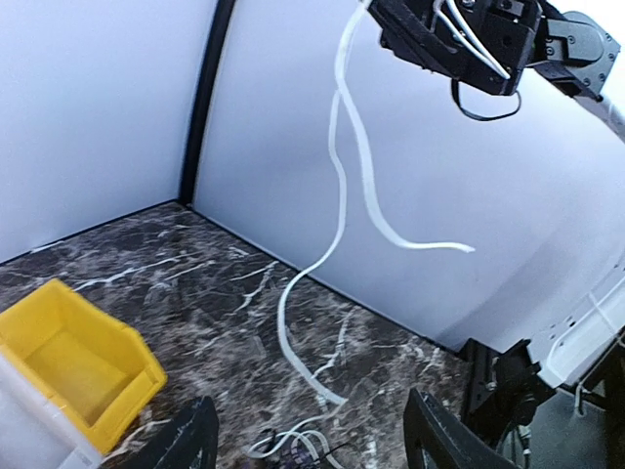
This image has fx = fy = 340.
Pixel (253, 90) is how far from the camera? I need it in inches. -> About 25 inches
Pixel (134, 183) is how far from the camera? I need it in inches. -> About 26 inches
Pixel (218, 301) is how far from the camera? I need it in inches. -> About 20 inches
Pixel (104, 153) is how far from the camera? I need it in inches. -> About 21 inches
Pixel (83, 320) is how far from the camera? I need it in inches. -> About 13 inches
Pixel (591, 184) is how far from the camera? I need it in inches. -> About 16 inches
